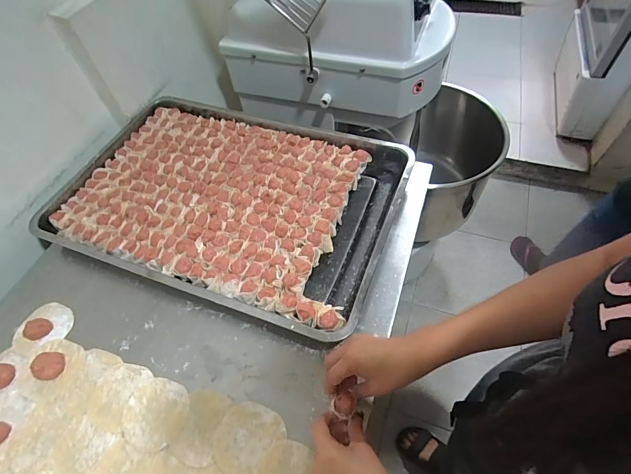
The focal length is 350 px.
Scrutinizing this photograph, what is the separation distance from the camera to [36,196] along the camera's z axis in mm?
620

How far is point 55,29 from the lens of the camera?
0.592m

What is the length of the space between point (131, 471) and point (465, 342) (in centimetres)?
41.8

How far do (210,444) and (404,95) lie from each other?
2.488ft

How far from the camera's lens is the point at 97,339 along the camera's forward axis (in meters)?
0.522

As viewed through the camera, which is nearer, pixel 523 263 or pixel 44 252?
pixel 44 252

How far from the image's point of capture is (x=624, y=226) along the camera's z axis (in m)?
0.821

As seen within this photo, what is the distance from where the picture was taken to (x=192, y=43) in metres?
0.858

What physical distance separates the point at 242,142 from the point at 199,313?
35.4 cm

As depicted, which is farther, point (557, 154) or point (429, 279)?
point (557, 154)

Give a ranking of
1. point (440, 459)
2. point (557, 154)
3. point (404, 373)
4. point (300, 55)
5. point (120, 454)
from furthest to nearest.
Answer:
point (557, 154), point (440, 459), point (300, 55), point (120, 454), point (404, 373)

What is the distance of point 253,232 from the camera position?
0.574m

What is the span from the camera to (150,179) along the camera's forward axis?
66.7cm

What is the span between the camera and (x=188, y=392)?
46.6 centimetres

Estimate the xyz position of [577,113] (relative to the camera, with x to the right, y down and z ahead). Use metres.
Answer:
(1.111, -0.521, 1.466)

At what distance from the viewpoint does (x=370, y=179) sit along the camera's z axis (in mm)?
650

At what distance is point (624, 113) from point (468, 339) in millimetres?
1566

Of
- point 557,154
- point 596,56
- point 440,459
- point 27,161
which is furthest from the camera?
point 557,154

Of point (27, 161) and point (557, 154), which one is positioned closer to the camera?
point (27, 161)

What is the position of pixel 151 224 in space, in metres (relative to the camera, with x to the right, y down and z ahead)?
(-0.278, -0.020, 0.601)

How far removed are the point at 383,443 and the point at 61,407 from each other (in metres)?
0.929

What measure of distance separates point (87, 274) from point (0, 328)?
0.138m

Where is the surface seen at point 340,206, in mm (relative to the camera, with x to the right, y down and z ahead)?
(43, -52, 595)
